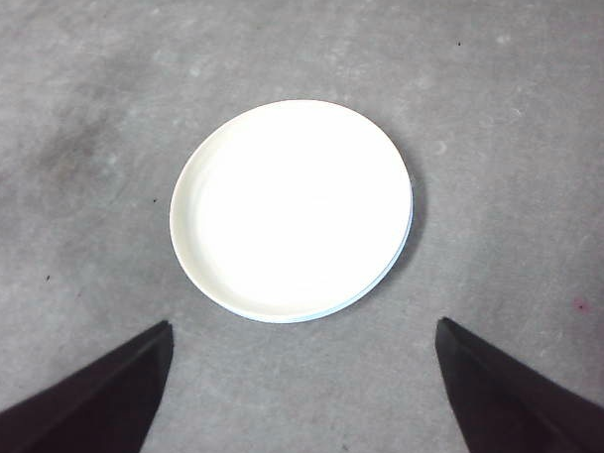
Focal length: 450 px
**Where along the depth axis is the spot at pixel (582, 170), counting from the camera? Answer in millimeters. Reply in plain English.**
In this image, the depth of the spot at pixel (582, 170) is roughly 362 mm.

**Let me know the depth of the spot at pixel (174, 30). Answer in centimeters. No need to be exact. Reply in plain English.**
Looking through the camera, the spot at pixel (174, 30) is about 56 cm away.

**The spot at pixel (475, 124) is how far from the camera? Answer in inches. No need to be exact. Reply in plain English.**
The spot at pixel (475, 124) is at a depth of 16 in.

